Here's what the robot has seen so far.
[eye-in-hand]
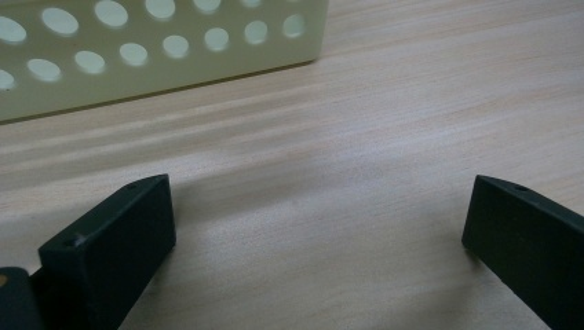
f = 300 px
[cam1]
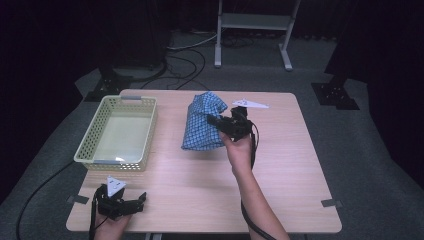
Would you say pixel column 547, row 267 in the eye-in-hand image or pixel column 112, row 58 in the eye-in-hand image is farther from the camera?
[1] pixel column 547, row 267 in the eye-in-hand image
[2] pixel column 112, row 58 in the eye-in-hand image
2
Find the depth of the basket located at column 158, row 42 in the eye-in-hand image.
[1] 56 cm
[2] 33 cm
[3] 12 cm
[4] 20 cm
3
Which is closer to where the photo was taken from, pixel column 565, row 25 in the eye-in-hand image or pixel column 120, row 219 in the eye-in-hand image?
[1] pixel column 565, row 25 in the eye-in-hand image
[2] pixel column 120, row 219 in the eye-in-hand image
2
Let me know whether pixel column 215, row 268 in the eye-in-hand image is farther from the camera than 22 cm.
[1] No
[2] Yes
1
